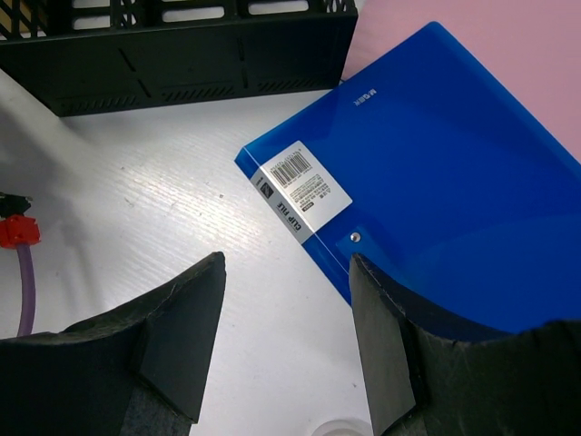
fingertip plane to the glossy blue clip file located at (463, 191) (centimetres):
13
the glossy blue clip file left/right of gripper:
right
